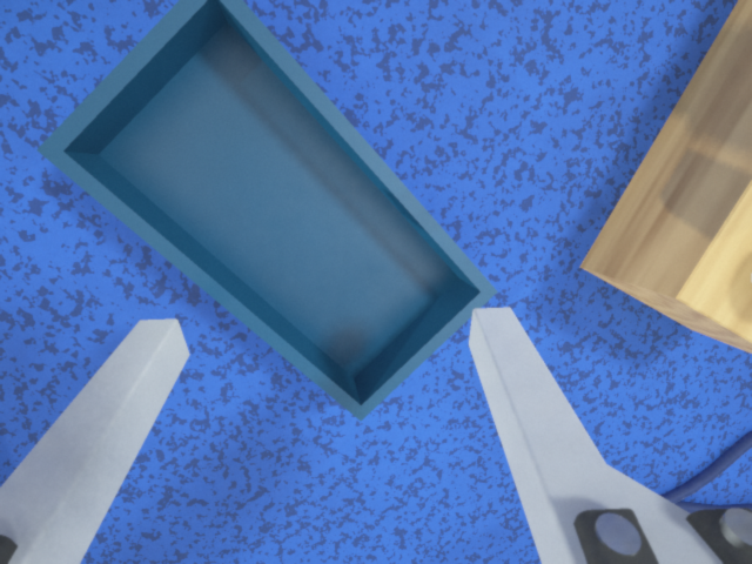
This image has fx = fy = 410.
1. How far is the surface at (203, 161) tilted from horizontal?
0 deg
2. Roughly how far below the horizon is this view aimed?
72 deg
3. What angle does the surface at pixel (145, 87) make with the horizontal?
90 deg
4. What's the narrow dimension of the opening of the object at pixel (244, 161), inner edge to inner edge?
5 centimetres
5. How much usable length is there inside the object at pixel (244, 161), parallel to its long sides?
10 centimetres
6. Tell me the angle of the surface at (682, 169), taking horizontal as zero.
90 deg
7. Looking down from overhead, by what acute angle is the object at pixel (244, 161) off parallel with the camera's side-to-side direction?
47 deg
